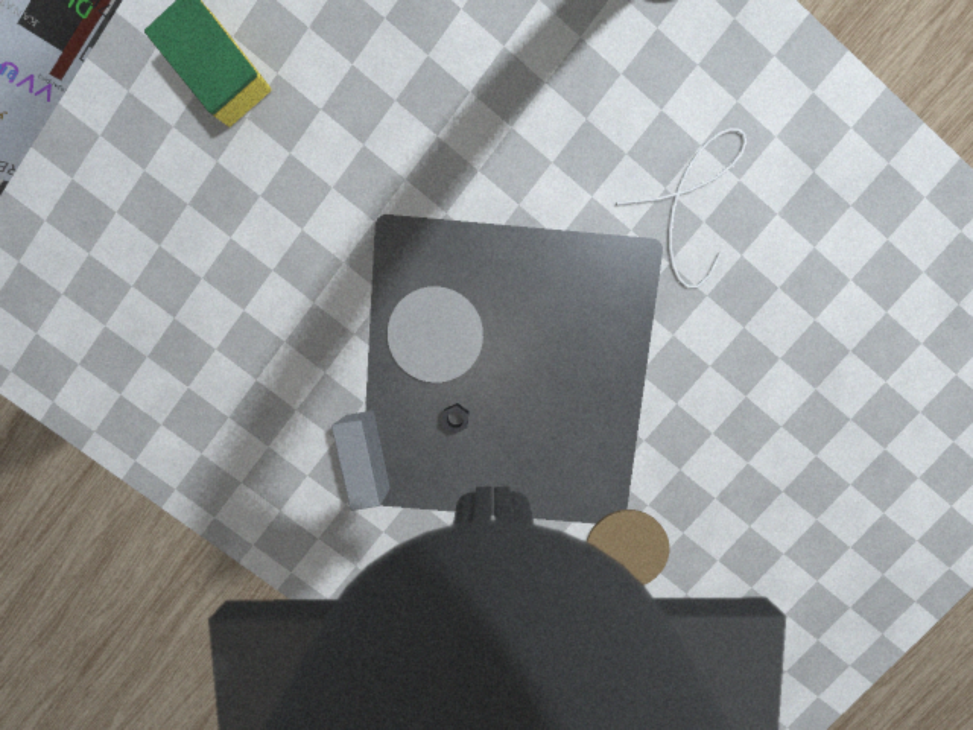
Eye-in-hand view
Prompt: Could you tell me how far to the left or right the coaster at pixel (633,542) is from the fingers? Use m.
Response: Right by 0.152 m.

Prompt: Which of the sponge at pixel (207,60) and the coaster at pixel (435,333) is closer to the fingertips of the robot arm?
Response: The coaster.

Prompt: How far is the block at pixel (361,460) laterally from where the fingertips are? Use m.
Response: Left by 0.123 m.

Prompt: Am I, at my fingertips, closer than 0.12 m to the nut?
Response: No.

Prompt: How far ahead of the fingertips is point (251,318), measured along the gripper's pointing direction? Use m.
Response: About 0.261 m.

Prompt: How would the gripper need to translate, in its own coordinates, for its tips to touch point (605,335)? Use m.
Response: Right by 0.116 m / up by 0.056 m / forward by 0.265 m.

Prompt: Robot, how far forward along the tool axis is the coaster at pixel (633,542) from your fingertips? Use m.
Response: About 0.265 m.

